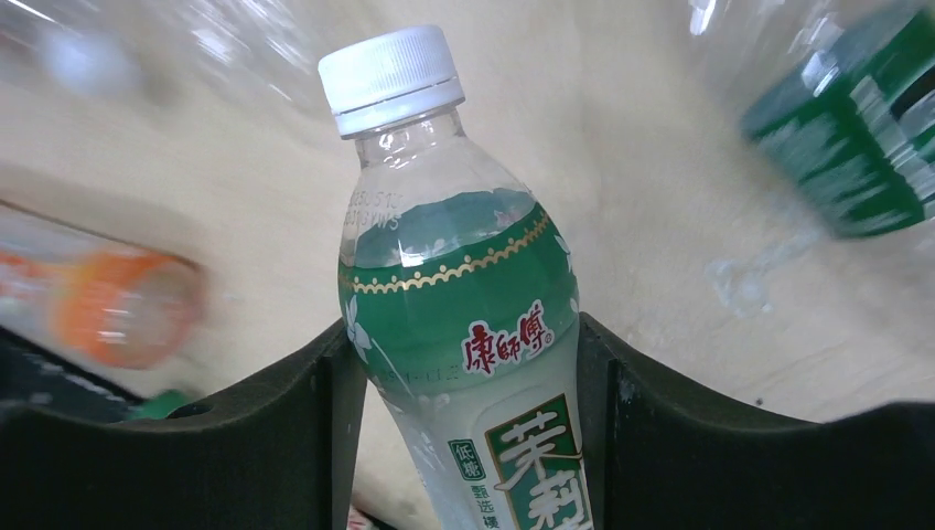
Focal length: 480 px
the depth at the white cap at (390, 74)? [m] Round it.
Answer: around 0.10 m
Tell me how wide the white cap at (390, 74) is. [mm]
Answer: around 16 mm
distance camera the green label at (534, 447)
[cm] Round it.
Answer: around 11 cm
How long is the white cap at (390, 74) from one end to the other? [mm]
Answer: around 27 mm
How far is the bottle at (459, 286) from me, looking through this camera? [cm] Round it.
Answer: around 9 cm
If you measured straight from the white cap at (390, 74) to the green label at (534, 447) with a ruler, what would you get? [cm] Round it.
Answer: around 9 cm
